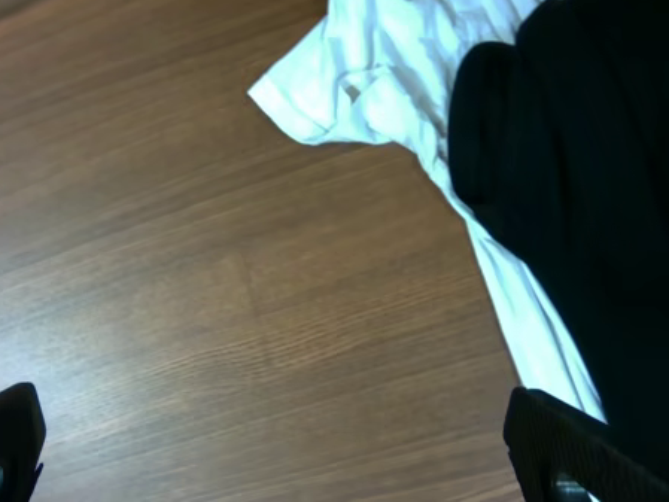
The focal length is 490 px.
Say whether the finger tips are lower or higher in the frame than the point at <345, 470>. In the frame, the finger tips appear higher than the point at <345, 470>.
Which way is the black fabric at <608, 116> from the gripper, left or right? Going by the photo, right.
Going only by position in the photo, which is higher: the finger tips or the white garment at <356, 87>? In the photo, the white garment at <356, 87> appears higher than the finger tips.
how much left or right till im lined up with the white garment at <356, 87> I'd say 5.3 centimetres to the right.
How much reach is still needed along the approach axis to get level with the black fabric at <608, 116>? Estimated 25.1 centimetres.
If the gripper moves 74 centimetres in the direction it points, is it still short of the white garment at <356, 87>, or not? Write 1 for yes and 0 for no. 0
